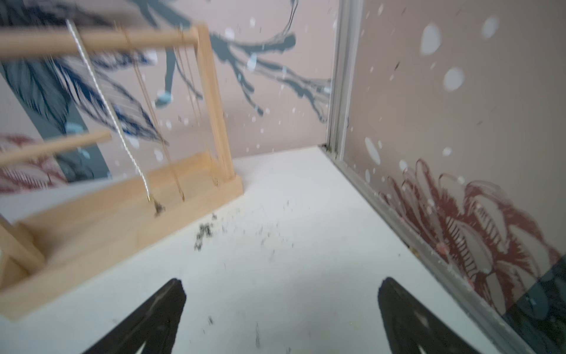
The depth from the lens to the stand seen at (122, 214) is 35.1 centimeters.
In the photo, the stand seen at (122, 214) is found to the left of the gripper.
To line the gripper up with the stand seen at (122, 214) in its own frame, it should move 28.4 centimeters left and 12.8 centimeters down.
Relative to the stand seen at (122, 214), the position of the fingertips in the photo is lower.
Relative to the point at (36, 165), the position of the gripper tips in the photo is lower.
